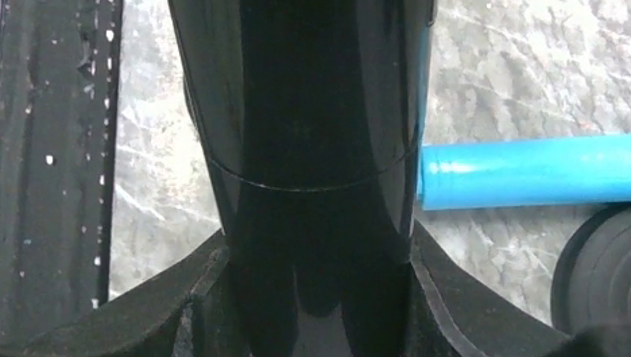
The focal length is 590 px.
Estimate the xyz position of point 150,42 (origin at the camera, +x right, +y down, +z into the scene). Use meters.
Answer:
(-0.090, -0.075, 0.323)

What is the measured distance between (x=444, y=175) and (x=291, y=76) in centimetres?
20.9

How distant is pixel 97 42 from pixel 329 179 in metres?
0.27

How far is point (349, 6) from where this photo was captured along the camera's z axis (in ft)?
0.23

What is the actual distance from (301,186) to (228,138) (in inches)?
0.52

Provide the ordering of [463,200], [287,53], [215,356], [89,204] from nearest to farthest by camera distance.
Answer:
[287,53] → [215,356] → [463,200] → [89,204]

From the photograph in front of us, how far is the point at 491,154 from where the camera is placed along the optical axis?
10.91 inches

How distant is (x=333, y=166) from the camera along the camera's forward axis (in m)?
0.09

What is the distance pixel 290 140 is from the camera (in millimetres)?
84

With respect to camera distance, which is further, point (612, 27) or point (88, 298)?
point (612, 27)

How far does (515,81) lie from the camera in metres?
0.31

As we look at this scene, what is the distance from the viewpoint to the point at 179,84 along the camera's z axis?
318mm

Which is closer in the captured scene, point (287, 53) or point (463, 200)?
point (287, 53)

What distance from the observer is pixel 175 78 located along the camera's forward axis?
0.32 meters

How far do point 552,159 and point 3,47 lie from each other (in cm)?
29.1

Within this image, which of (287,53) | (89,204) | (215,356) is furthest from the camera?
(89,204)

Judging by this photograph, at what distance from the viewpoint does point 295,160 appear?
0.284 feet

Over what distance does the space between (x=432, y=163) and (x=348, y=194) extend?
192 mm

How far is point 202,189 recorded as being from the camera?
1.007ft

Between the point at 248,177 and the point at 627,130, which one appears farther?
the point at 627,130

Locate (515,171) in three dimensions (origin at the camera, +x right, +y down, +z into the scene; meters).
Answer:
(0.095, -0.003, 0.273)

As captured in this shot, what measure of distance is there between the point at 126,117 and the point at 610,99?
262 mm

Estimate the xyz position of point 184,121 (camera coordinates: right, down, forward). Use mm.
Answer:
(-69, -30, 314)
